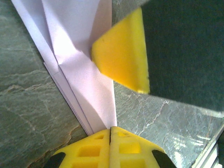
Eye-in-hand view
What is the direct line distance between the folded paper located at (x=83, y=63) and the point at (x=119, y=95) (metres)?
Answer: 0.036 m.
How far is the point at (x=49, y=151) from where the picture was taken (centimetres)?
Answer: 7.1 cm.
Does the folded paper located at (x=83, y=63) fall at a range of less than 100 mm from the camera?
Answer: Yes.
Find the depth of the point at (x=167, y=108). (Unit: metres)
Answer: 0.140 m.
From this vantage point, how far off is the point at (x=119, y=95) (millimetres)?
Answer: 99 mm.
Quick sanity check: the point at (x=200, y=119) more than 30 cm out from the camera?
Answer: No.
